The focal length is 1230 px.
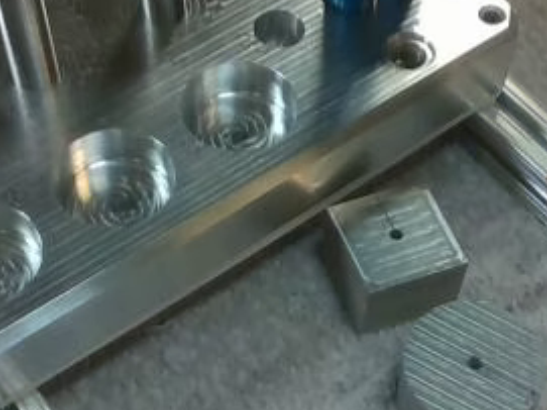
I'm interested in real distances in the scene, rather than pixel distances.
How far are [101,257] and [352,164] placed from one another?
0.319ft

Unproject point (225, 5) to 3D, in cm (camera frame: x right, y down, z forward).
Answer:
(-1.7, -7.0, 44.8)

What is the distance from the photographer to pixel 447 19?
17.41 inches

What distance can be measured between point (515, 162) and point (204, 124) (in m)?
0.122

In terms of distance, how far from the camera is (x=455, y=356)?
393 mm

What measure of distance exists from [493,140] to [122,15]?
144 mm

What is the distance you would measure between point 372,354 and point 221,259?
0.208ft

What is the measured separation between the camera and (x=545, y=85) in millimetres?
500

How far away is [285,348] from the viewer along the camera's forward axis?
0.425 meters

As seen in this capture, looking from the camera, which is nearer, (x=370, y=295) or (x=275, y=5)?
(x=370, y=295)

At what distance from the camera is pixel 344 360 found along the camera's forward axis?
423mm

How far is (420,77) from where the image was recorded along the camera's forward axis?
0.428m

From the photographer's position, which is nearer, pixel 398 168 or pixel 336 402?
pixel 336 402

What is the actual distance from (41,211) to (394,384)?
5.14 inches

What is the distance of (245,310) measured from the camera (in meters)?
0.434

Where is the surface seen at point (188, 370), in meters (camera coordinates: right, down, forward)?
(-0.029, 0.057, 0.419)

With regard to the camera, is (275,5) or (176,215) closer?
(176,215)

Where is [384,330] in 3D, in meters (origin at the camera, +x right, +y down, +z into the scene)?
(0.039, 0.044, 0.428)

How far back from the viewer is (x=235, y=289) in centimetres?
43.9

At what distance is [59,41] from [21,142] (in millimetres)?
45

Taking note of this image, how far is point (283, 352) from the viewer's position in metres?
0.424
